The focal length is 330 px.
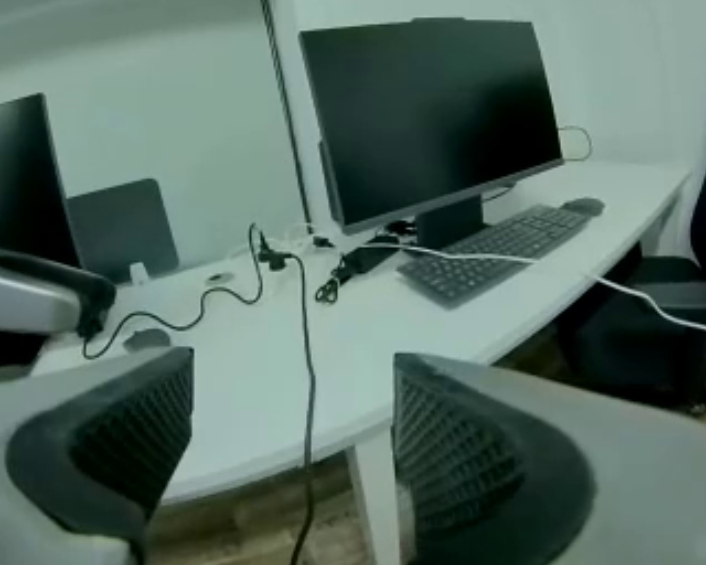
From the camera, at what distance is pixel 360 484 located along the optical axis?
1.315 ft

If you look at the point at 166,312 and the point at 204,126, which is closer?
the point at 166,312

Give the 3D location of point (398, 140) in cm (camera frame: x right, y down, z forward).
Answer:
(7.7, -22.2, 49.8)

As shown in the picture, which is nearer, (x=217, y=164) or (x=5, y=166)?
(x=5, y=166)

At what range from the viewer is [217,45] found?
796mm

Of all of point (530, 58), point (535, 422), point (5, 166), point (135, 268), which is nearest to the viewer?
point (535, 422)

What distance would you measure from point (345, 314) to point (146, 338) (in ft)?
1.083

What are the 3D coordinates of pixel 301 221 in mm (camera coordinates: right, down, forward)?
(-179, -207, 1135)

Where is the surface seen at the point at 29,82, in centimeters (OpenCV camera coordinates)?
(-93.7, -52.9, 57.2)

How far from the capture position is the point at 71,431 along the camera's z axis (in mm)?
41

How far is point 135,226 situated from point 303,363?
54.0cm

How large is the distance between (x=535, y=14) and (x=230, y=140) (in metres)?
1.308

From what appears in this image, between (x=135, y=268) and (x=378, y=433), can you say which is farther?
(x=135, y=268)

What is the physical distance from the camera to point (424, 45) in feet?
1.546

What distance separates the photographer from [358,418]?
0.359m

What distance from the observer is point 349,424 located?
0.355 meters

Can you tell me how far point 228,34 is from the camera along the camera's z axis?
0.797 metres

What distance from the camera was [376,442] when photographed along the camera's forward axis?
0.382 meters

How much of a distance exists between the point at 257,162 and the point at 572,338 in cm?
101.2

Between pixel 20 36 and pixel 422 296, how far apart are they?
1282 mm

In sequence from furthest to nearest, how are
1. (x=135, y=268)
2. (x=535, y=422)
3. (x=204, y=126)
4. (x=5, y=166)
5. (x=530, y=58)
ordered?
(x=204, y=126)
(x=135, y=268)
(x=530, y=58)
(x=5, y=166)
(x=535, y=422)

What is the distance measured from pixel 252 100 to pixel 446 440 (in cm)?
108.6

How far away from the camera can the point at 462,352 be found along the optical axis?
0.421m
